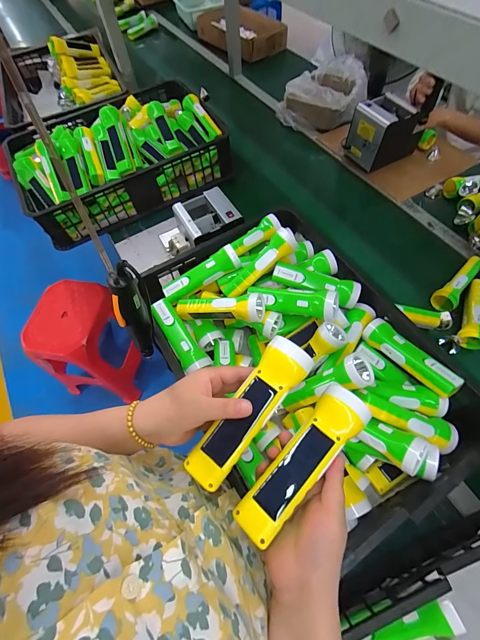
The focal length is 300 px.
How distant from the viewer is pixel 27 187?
82.0 cm

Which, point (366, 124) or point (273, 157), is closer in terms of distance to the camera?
point (366, 124)

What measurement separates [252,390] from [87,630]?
8.14 inches

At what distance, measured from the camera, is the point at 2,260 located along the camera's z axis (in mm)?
2166

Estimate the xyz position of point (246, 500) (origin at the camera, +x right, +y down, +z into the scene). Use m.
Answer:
(0.007, 0.174, 0.292)

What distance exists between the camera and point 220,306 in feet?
1.862

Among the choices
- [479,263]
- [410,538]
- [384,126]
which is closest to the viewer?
[410,538]

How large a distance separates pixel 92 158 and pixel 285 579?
98.8cm

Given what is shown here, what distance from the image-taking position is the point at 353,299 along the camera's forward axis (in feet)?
1.980

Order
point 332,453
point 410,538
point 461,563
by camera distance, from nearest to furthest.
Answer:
point 332,453
point 461,563
point 410,538

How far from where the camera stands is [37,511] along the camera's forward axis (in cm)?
19.0

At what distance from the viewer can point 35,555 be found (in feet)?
0.583

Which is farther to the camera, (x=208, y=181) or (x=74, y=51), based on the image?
(x=74, y=51)

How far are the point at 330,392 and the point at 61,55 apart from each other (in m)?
1.616

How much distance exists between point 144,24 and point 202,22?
33.2 centimetres

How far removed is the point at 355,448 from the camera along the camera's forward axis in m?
0.506

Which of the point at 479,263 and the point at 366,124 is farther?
the point at 366,124

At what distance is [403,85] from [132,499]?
1.760 m

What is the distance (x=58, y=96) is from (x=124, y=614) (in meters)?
1.717

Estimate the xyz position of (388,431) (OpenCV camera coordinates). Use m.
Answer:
(0.225, 0.170, 0.461)

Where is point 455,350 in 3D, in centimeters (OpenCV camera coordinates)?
(46.4, 6.6, 65.3)

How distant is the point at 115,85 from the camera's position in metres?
1.091

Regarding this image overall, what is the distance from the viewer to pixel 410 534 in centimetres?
52.2
